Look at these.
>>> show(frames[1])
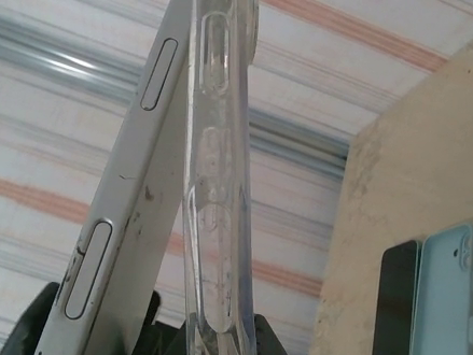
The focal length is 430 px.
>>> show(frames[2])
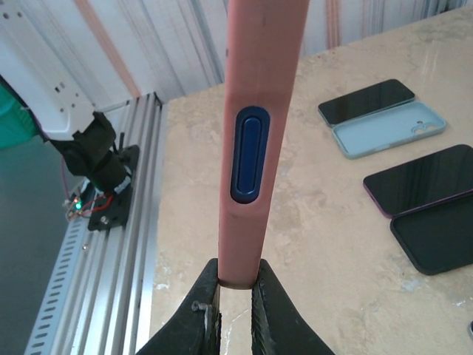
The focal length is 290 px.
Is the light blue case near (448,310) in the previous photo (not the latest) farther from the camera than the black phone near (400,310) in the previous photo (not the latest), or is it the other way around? The black phone
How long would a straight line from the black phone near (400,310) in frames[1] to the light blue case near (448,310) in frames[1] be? 7.1 cm
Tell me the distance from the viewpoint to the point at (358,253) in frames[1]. 60.9 cm
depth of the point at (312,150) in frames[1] 81.7 cm
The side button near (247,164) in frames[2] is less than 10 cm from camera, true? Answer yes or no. Yes
